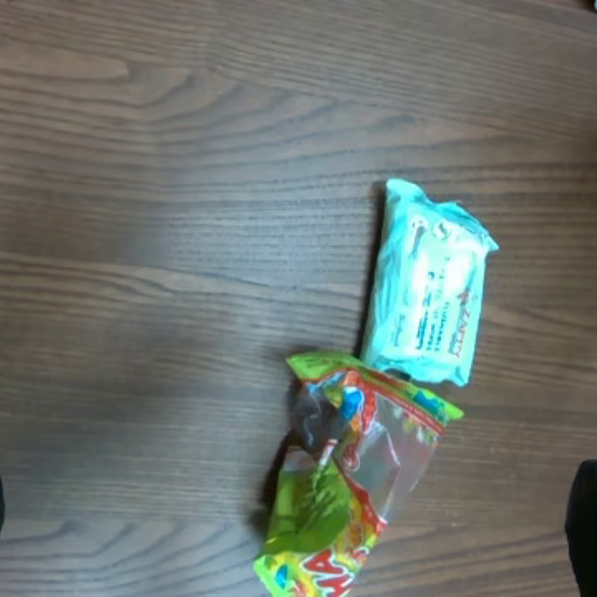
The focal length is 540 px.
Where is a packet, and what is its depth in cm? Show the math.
Pixel: (425, 315)
Edges: (418, 380), (443, 205)
Size in pixels = sqrt((443 - 418)^2 + (380 - 205)^2) = 177 px
Physical size ≈ 11.3 cm
Distance from the camera = focal length * physical size / size in pixels = 540 * 11.3 / 177 = 34.5 cm
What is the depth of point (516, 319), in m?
0.39
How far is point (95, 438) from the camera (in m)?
0.33
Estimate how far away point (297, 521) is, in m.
0.32
